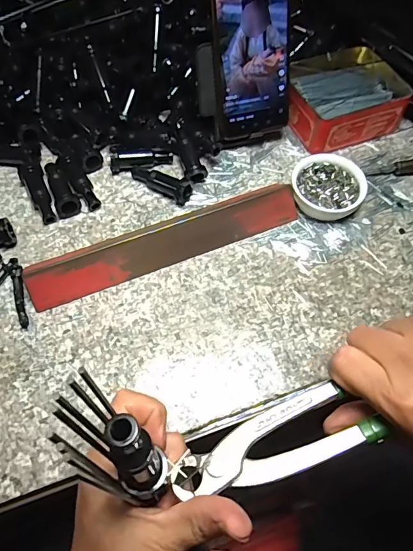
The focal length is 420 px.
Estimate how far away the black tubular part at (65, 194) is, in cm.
42.3
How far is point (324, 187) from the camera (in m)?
0.414
